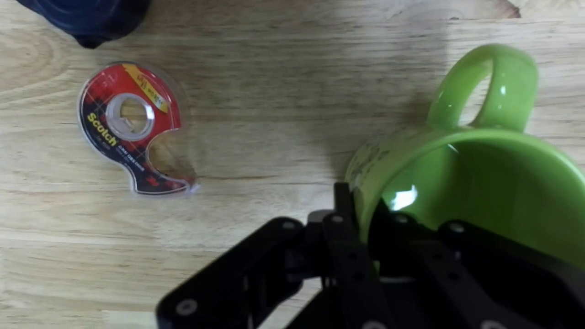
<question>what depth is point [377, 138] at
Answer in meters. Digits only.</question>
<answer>0.205</answer>
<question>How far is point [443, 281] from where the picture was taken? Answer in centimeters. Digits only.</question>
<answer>8.7</answer>
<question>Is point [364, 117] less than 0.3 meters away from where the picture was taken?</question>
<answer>yes</answer>
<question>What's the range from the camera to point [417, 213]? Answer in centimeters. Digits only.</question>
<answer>20.7</answer>
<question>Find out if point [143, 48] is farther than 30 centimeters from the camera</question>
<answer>no</answer>
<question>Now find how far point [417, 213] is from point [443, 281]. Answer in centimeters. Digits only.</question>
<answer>12.6</answer>
